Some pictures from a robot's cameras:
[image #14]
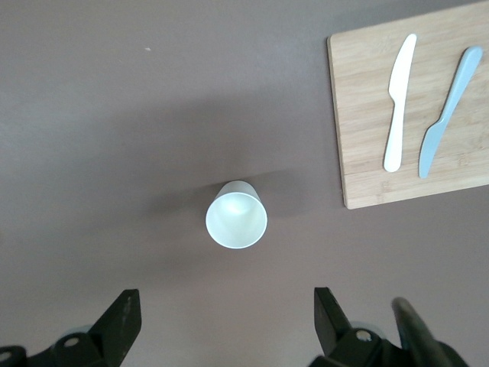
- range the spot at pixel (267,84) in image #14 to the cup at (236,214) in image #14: 19 cm.
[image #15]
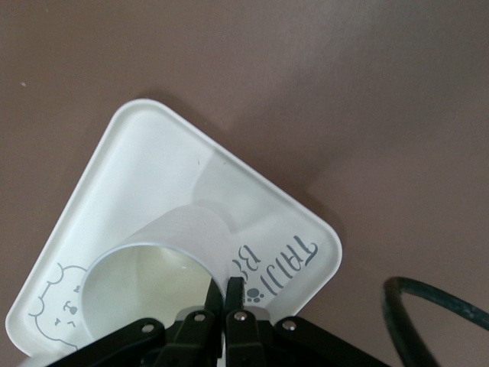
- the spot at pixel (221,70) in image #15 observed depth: 23 cm.
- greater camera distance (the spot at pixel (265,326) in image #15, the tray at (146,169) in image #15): The tray at (146,169) in image #15.
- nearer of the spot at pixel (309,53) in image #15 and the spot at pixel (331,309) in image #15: The spot at pixel (309,53) in image #15.
